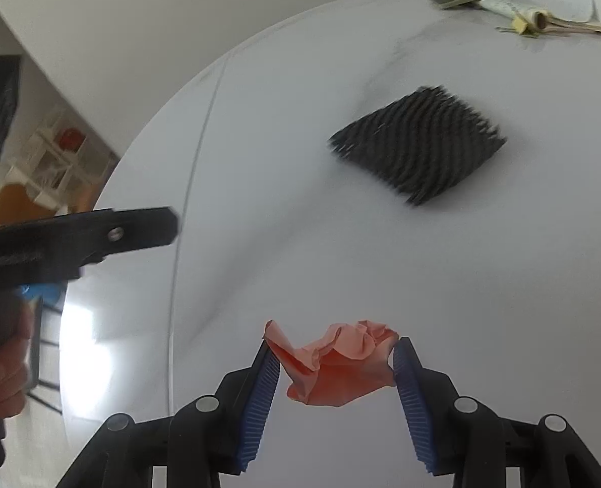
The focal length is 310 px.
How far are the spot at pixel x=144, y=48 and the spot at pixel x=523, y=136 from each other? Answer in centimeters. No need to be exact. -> 124 cm
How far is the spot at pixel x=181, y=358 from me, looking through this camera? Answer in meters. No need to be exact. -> 0.24 m
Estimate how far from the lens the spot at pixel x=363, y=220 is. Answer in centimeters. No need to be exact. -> 24 cm
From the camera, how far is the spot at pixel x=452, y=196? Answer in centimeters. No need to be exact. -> 22 cm
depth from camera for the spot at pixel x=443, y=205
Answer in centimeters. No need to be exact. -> 22 cm
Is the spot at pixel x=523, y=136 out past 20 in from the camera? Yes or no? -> No
